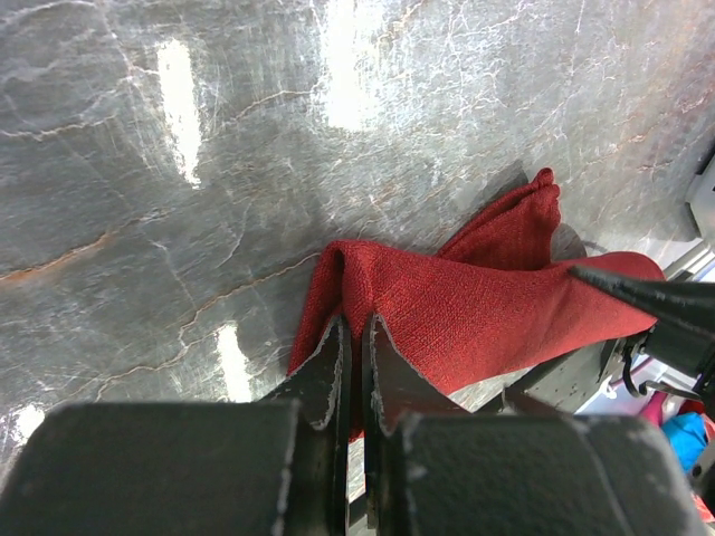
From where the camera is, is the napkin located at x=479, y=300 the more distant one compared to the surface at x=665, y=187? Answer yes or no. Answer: No.
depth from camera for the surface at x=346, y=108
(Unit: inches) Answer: ~5.0 in.
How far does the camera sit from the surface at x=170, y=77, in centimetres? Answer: ~9.5 cm.
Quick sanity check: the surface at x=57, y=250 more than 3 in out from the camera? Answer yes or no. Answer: Yes.
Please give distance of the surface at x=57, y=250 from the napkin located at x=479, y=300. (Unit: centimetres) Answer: ~13.9 cm.
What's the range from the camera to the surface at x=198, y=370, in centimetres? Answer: ~13.4 cm.
